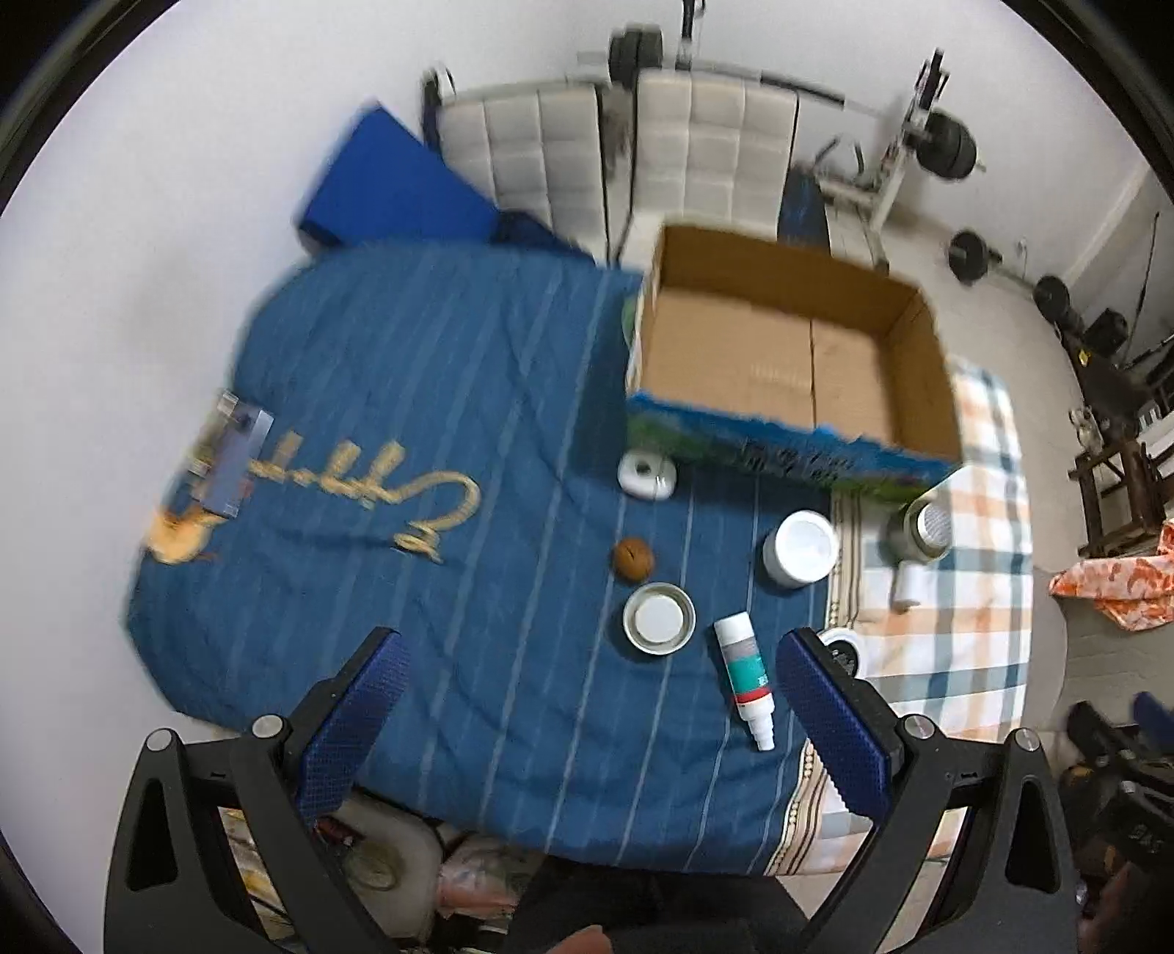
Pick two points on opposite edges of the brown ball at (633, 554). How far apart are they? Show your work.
Actual span ≈ 4.0 cm
Edge pixels: (633, 537), (633, 583)
Span in the image = 583 - 537 = 46 px
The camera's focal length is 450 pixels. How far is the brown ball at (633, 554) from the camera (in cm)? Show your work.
Depth = focal length · actual span / span in the image = 450 · 4.0 / 46 = 39.1 cm
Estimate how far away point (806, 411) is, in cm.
45.0
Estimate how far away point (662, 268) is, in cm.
47.9
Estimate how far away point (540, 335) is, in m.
0.497
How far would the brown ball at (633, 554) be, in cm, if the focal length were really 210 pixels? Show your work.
Depth = focal length · actual span / span in the image = 210 · 4.0 / 46 = 18.3 cm
